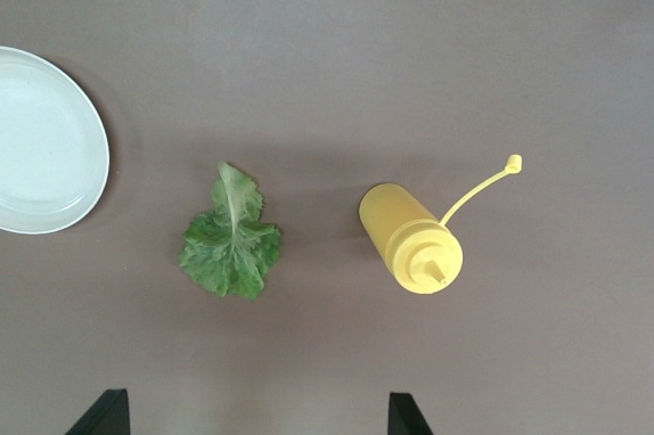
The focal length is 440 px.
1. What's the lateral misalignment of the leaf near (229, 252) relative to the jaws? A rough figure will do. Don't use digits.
Left by six centimetres.
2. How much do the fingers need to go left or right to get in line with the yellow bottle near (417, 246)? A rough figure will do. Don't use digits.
Right by twelve centimetres.
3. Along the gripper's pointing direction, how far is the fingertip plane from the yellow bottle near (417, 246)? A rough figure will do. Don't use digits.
Twenty-one centimetres.
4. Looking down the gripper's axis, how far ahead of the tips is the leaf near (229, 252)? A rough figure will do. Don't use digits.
Thirty-seven centimetres.
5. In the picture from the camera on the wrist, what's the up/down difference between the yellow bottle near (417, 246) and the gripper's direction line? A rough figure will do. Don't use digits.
Up by three centimetres.
